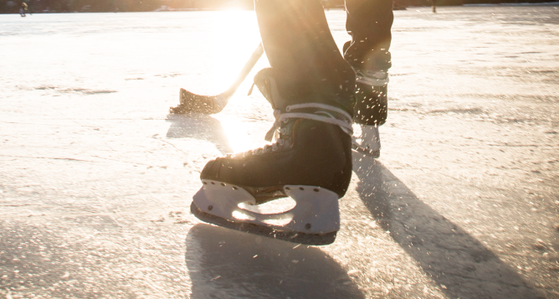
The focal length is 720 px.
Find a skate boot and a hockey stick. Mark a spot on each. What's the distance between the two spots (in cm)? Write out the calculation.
Skate boot: pixel (284, 171), depth ≈ 144.7 cm
Hockey stick: pixel (217, 100), depth ≈ 261.2 cm
Gap across the image ≈ 32.4 cm
Depth gap = 261.2 - 144.7 = 116.5 cm
Total distance = sqrt(gap across the image^2 + depth gap^2) = sqrt(32.4^2 + 116.5^2) = 120.9 cm
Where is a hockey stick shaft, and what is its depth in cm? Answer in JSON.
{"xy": [245, 70], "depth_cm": 263.5}
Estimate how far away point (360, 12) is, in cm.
204.2
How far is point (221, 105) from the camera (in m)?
2.621
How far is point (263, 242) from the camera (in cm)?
145.5
